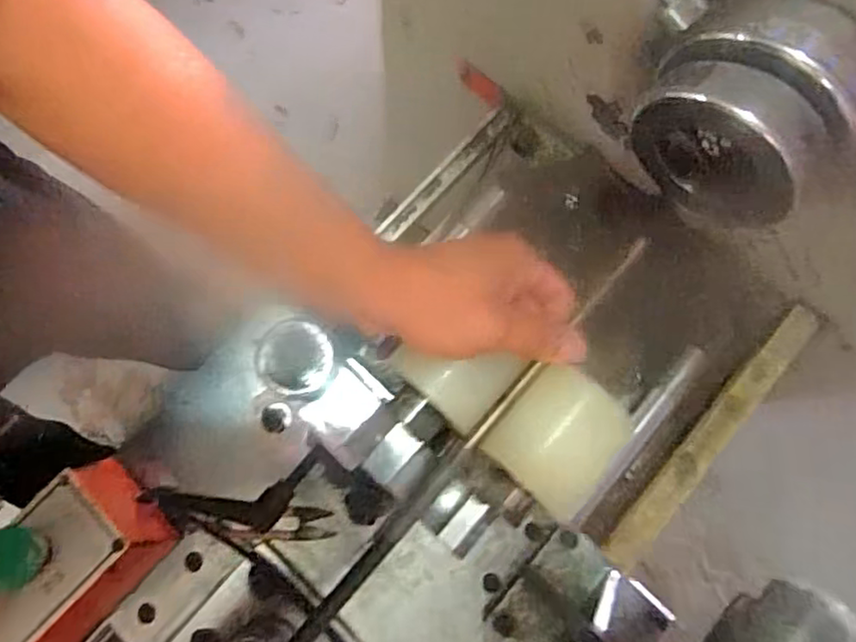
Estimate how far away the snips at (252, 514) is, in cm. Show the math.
Opposite edges: (150, 501), (334, 517)
Actual size ≈ 14.9 cm
Size in the image = sqrt((334 - 150)^2 + (517 - 501)^2) = 185 px
Focal length ≈ 640 px
Depth = focal length * actual size / size in the image = 640 * 14.9 / 185 = 51.5 cm
